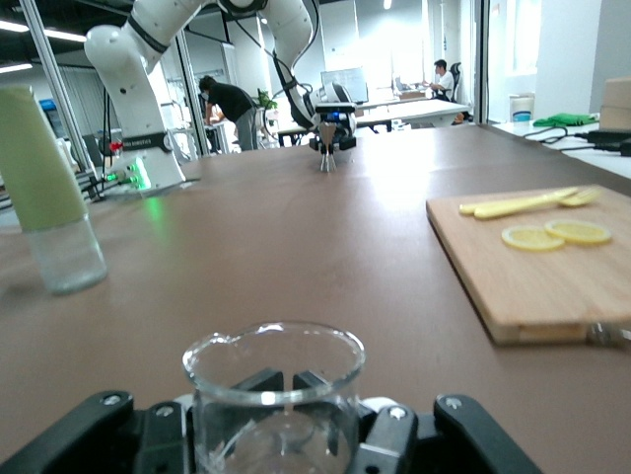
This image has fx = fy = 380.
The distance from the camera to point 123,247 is 60.9 cm.
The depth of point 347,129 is 101.7 cm.
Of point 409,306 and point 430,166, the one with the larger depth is point 430,166.
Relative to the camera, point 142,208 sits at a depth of 85.8 cm.
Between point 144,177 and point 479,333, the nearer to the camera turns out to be point 479,333.
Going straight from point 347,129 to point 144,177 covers 54.7 cm.
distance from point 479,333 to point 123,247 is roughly 54.2 cm
